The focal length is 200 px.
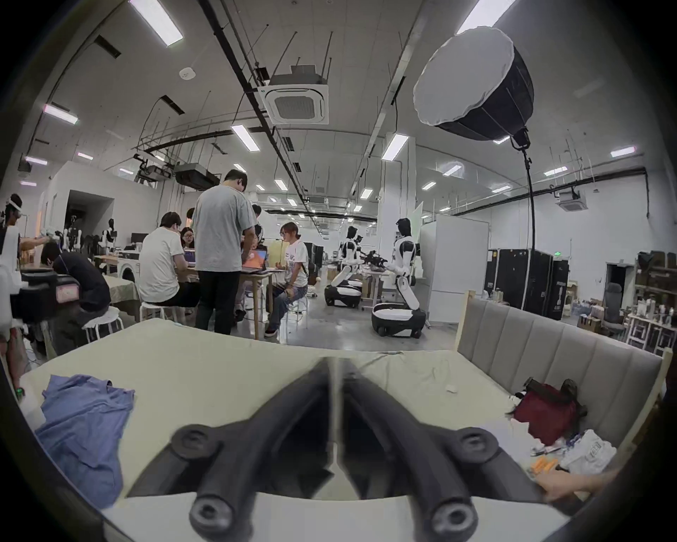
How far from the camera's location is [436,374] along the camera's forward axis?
791 mm

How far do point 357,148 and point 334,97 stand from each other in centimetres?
241.4

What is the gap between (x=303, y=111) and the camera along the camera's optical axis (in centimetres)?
251.5

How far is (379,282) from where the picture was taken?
435.6cm

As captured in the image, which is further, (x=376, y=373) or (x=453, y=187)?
(x=453, y=187)

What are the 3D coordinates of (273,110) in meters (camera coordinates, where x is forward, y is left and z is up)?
(2.432, 1.044, 2.580)

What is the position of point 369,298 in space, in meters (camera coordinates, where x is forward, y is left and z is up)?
(4.320, -0.673, -0.599)

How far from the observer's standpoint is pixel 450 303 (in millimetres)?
2869

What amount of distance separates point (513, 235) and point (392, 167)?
4.648m

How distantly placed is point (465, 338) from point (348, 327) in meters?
1.915

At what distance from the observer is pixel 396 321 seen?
238.8 centimetres

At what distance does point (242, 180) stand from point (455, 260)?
3.040 m

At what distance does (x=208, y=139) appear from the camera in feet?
16.390

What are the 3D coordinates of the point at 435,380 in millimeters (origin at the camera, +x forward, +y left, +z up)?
(741, -432, -486)

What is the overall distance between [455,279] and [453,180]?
550.4 cm

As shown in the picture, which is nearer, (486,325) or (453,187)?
(486,325)

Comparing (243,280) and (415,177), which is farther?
(415,177)

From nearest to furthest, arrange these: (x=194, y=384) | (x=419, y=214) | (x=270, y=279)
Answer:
(x=194, y=384) < (x=270, y=279) < (x=419, y=214)

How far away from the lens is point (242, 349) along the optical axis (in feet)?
2.921

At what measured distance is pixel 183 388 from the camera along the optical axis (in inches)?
19.32

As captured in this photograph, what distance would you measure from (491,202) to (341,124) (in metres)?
6.246

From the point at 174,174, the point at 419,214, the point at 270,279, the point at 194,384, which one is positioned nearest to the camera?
the point at 194,384

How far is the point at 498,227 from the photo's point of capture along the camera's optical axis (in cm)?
573.7
